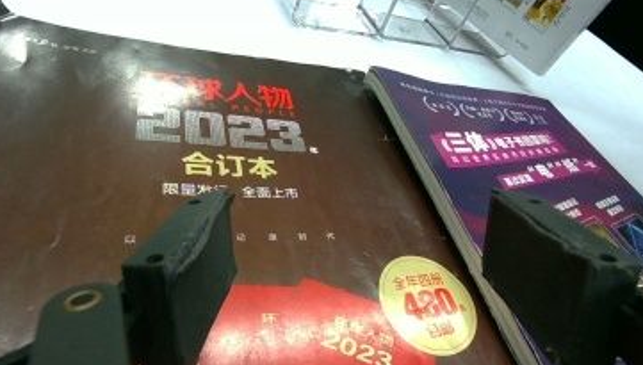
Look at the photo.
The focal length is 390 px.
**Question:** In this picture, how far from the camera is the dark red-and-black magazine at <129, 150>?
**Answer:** 0.160 m

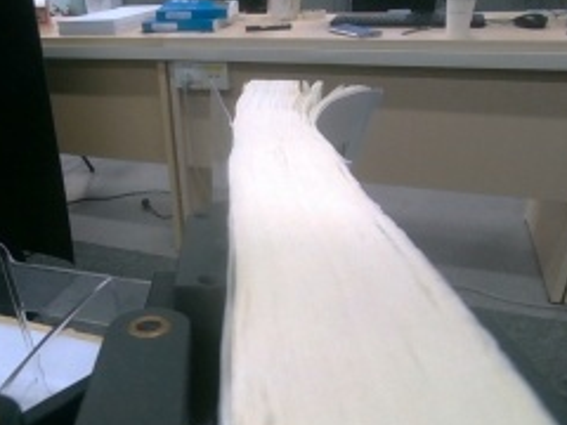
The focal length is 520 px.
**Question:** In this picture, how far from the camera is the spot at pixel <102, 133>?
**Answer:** 1.674 m

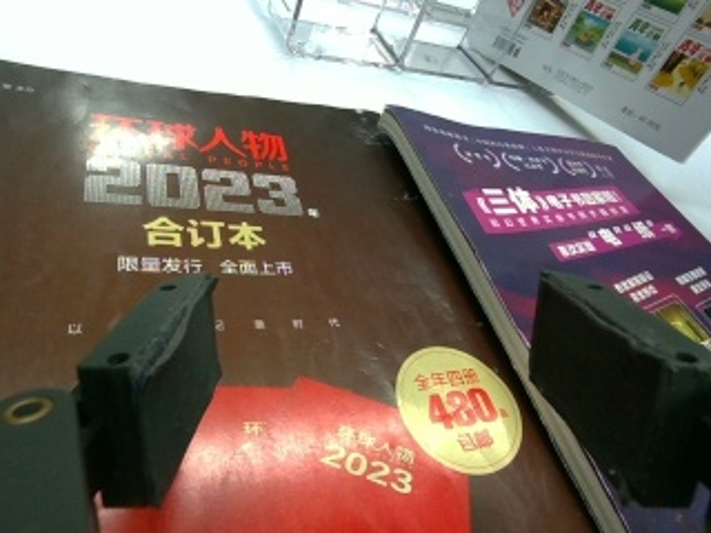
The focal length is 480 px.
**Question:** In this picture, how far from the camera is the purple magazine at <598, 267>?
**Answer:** 0.222 m

